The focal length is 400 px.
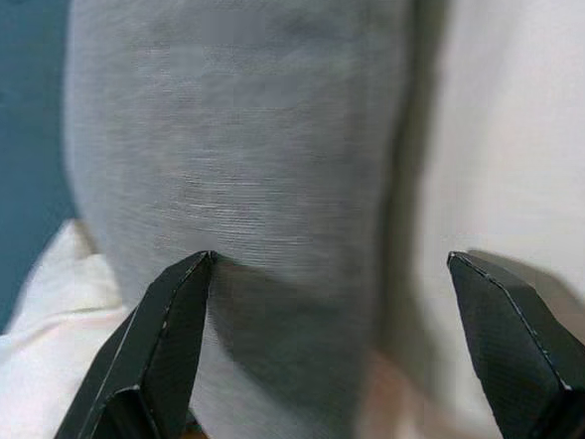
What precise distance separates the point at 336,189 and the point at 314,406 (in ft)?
0.192

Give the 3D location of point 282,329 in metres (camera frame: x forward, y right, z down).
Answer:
(0.104, -0.003, 0.028)

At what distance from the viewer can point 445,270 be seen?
12.8cm

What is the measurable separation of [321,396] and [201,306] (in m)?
0.040

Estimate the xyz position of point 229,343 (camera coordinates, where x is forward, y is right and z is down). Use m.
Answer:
(0.107, -0.017, 0.033)

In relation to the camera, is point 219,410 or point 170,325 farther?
point 219,410

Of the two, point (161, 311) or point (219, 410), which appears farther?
point (219, 410)

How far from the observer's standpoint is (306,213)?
3.71 inches

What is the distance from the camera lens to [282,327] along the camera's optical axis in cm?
10.4

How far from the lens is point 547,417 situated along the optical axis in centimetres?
7.2

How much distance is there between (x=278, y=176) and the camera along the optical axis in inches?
3.65

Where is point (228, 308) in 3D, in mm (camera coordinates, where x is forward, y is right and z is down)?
(105, -16, 23)

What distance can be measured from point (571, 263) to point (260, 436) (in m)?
0.096

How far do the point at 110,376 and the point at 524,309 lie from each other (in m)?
0.079

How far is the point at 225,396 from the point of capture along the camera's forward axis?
0.377 feet

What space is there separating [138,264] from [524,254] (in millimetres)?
115

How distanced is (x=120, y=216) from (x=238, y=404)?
68 mm

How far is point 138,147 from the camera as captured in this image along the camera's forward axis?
11.3 centimetres

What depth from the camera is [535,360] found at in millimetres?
74

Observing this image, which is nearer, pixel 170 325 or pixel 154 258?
pixel 170 325

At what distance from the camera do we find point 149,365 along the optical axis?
71mm
